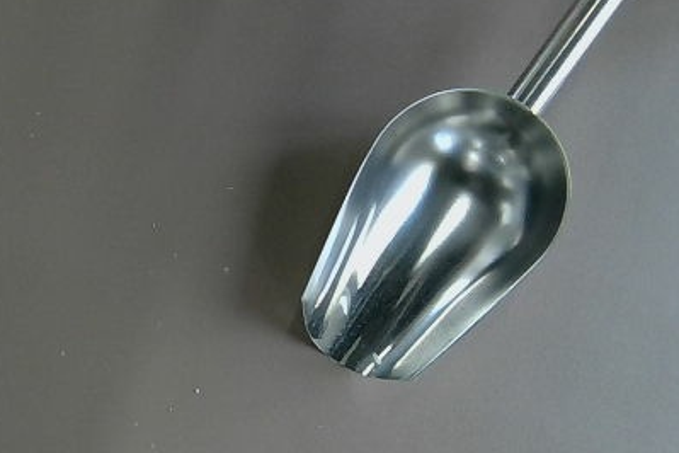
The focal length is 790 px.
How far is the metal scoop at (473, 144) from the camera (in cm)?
36.9
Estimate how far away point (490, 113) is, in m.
0.375
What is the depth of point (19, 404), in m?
0.396
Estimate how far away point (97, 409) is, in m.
0.397
